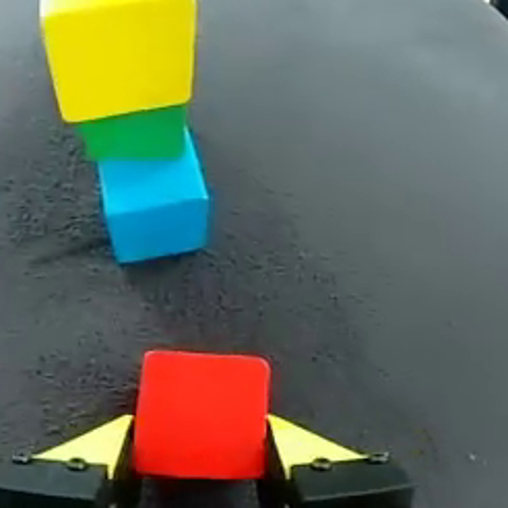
What's the z-distance of the end blue cube @ (157,201) from the camera in cm?
Answer: 12.2 cm
Does the red cube @ (203,407) stretch wider than 5 cm? (yes/no)
Answer: no
For this image, determine the depth of the red cube @ (203,407). (Unit: cm)
Answer: 9.5 cm
Is the yellow cube @ (120,25) or the green cube @ (147,133) the nearer one?
Answer: the yellow cube
